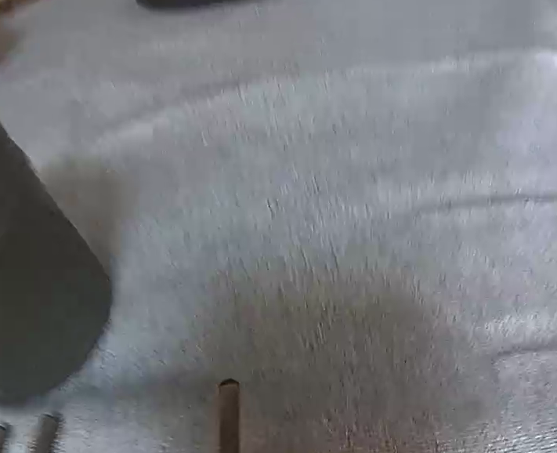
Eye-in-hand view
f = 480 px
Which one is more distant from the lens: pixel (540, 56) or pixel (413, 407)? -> pixel (540, 56)
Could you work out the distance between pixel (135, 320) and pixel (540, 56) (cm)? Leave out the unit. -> 27.9
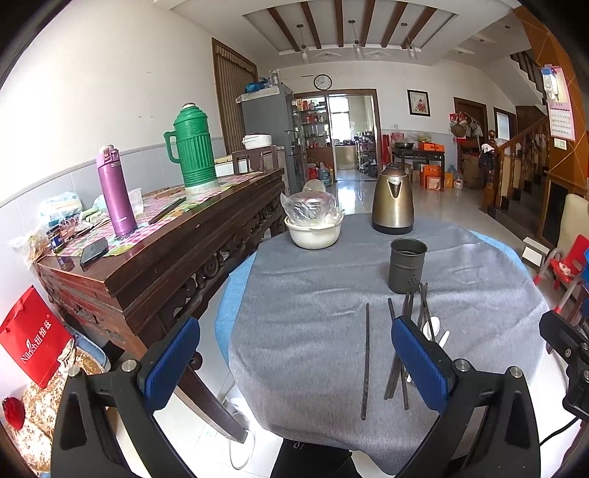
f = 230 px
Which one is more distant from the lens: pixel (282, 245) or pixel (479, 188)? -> pixel (479, 188)
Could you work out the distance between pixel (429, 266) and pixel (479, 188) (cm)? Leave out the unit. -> 484.0
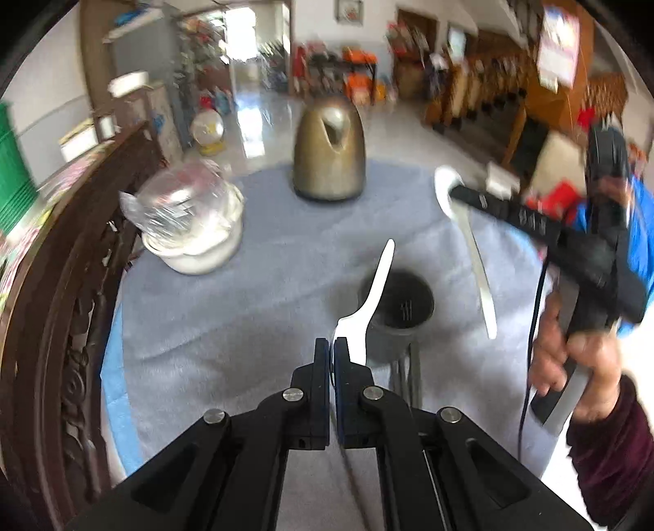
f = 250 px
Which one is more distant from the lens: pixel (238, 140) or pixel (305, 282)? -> pixel (238, 140)
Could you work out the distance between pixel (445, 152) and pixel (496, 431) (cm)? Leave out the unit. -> 265.5
